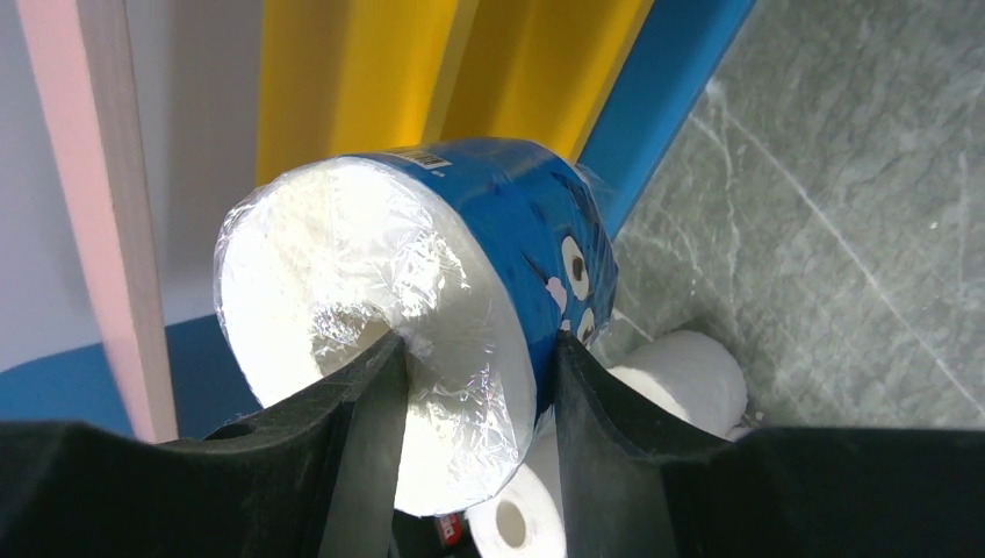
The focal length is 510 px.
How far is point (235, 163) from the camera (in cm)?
47.1
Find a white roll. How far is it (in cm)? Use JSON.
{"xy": [350, 256], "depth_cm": 13.6}
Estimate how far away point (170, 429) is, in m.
0.28
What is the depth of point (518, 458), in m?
0.14
